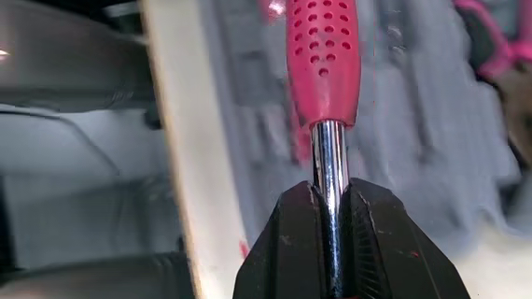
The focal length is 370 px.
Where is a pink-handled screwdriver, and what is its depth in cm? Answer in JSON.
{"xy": [322, 48], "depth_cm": 10.4}
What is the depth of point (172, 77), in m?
0.221
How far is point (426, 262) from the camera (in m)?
0.064
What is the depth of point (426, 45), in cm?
19.7
